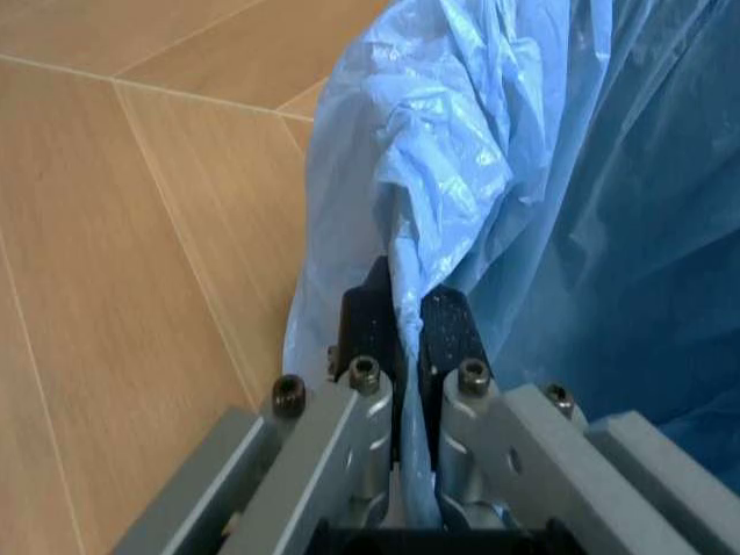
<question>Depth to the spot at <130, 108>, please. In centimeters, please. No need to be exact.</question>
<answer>The camera is 43 centimeters from the spot at <130, 108>.</answer>
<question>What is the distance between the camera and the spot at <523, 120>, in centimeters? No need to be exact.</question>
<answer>Roughly 14 centimeters.</answer>
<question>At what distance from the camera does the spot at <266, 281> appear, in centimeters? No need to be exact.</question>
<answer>36 centimeters or so.</answer>
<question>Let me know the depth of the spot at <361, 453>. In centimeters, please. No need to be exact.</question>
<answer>That's 9 centimeters.</answer>
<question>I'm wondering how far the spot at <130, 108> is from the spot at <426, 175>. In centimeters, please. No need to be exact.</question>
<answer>About 45 centimeters, straight-line.</answer>
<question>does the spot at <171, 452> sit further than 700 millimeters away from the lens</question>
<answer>No</answer>
